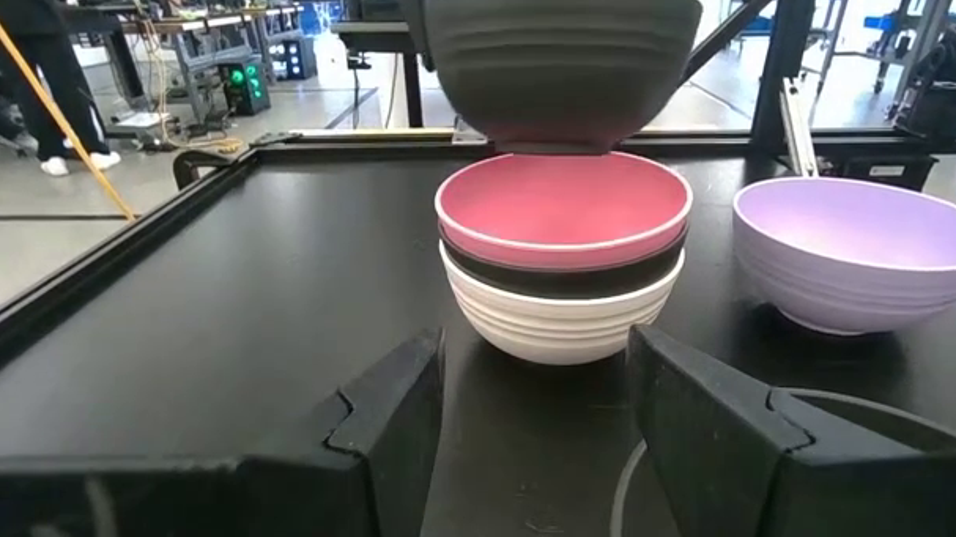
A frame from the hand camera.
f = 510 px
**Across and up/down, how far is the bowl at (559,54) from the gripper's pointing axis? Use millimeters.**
Right: 18 mm / up: 65 mm

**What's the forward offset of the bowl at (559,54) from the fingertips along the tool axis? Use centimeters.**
13.6 cm

